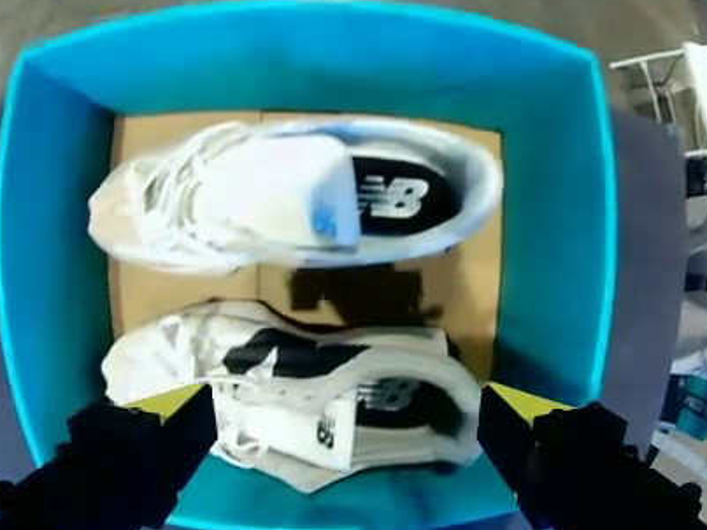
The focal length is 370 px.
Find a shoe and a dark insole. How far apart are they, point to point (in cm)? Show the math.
Shoe: pixel (209, 209), depth ≈ 19.7 cm
Dark insole: pixel (407, 199), depth ≈ 25.7 cm
Difference in the image plane ≈ 12.1 cm
Depth difference = 25.7 - 19.7 = 6.0 cm
Total distance = √(difference in the image plane² + depth difference²) = √(12.1² + 6.0²) = 13.5 cm
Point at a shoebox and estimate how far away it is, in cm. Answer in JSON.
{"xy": [521, 295], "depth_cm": 27.8}
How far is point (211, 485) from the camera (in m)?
0.206
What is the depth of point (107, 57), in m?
0.171
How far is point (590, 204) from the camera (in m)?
0.192
